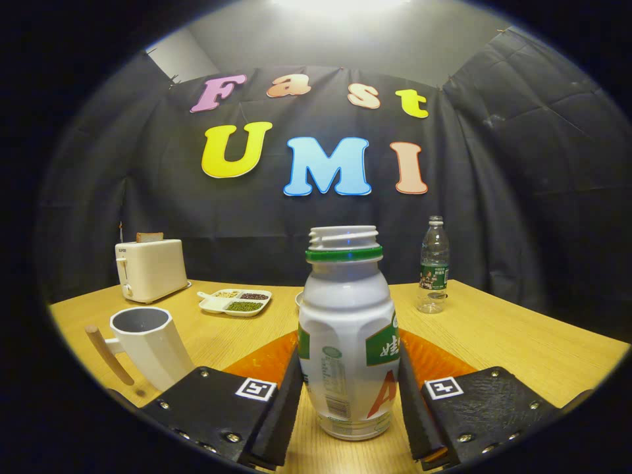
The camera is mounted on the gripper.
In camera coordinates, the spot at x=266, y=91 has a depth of 84.7 cm.
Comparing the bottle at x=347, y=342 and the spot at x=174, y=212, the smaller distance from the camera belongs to the bottle at x=347, y=342.
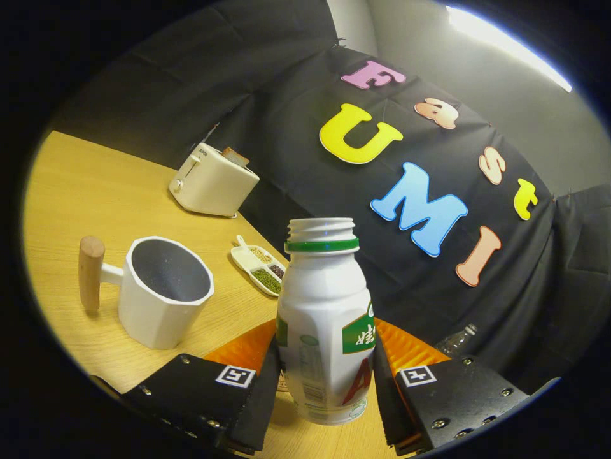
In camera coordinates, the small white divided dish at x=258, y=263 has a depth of 45.5 cm.
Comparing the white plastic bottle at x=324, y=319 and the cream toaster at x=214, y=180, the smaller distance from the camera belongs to the white plastic bottle.
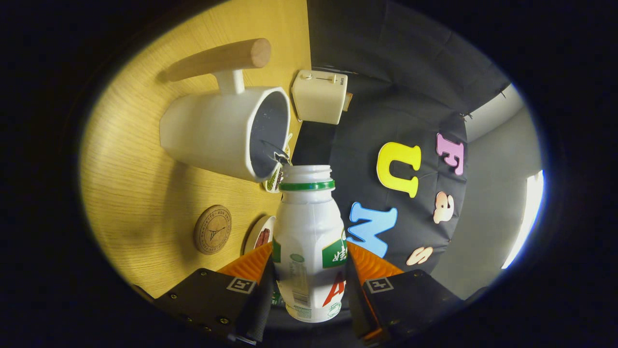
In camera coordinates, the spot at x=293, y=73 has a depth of 38.3 cm.
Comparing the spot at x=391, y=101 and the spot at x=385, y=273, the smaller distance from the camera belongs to the spot at x=385, y=273.
